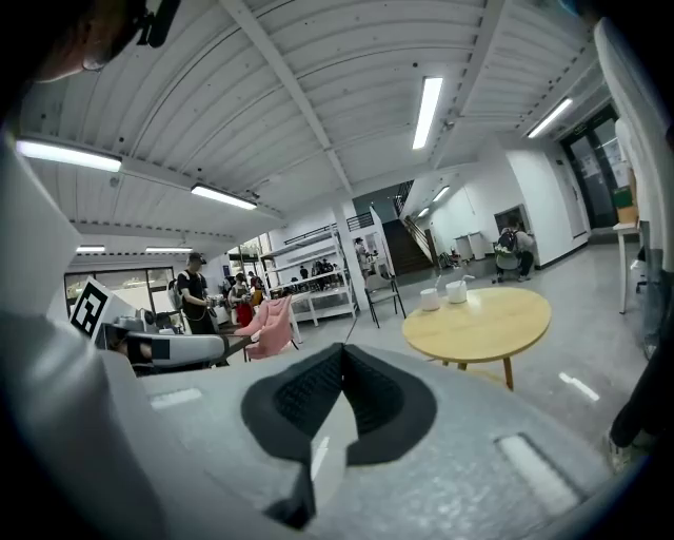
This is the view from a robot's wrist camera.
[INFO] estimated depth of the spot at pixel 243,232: 460 cm
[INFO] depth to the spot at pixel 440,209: 541 cm
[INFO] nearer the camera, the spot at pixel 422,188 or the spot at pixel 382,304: The spot at pixel 382,304
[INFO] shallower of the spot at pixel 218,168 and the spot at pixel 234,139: The spot at pixel 234,139
